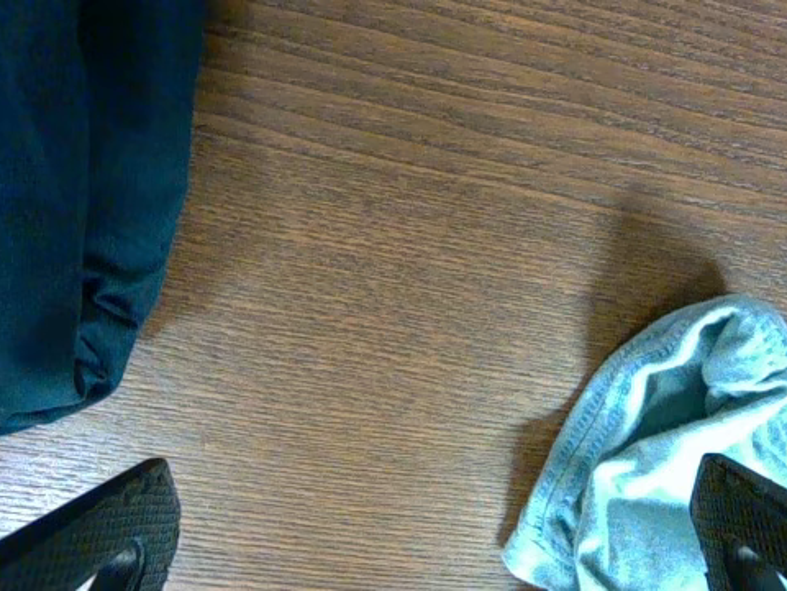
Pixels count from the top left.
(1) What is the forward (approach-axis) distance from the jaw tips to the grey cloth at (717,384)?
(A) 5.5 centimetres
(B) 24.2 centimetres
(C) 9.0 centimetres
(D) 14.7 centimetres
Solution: (A)
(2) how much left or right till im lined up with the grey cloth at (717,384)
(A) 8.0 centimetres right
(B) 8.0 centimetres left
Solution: (A)
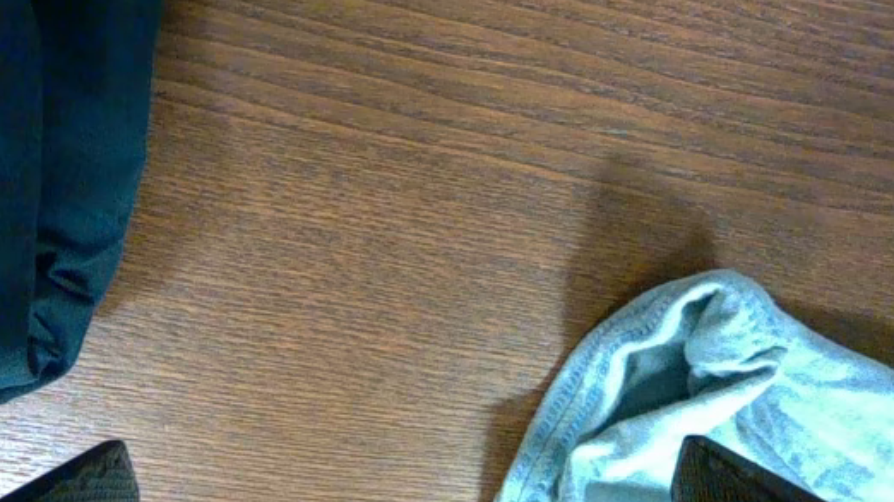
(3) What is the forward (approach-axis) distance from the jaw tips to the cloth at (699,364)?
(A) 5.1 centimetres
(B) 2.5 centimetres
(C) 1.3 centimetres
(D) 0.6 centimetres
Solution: (A)
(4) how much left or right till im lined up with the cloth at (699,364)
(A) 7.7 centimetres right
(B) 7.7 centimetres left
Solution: (A)
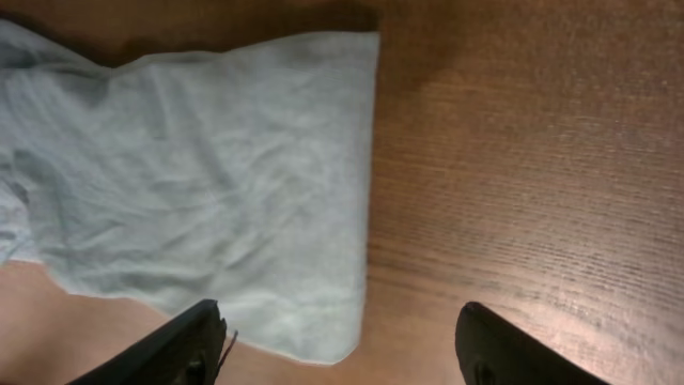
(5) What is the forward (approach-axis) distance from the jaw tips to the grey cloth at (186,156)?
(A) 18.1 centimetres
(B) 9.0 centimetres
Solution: (B)
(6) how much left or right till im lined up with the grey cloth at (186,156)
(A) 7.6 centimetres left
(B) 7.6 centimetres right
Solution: (A)
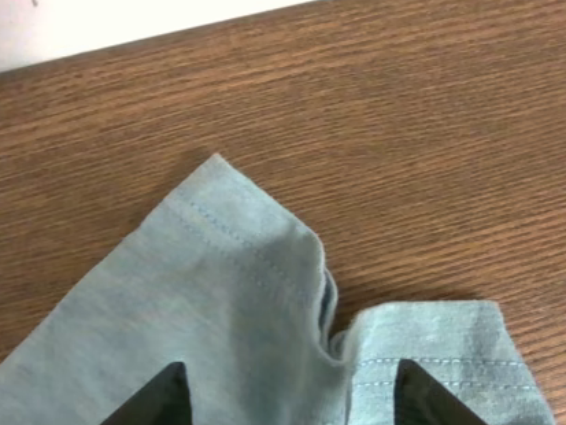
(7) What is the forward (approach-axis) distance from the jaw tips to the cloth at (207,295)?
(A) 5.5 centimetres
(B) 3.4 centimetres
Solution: (B)
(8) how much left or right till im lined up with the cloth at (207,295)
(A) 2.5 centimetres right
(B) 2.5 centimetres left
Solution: (B)
